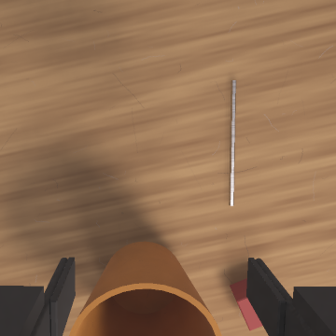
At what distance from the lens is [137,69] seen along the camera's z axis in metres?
0.274

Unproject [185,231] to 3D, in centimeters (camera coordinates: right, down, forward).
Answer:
(1.2, 4.5, 29.6)

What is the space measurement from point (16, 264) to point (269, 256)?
18.0 cm

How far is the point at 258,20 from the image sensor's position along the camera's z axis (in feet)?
0.899

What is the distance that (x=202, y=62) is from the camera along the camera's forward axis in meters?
0.276

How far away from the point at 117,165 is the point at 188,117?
5.8 centimetres

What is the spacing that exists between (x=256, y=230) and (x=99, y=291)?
0.131 metres

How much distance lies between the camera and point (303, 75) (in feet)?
0.926

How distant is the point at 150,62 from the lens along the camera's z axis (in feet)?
0.899

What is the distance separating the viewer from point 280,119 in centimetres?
28.6

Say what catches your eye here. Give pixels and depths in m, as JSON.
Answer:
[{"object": "cup", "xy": [145, 304], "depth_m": 0.300}]

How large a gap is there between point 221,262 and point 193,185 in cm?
6.0

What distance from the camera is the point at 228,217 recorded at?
29.6cm

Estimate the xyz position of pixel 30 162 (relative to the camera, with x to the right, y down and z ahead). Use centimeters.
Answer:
(-9.3, -0.3, 28.0)

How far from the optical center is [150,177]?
11.33 inches
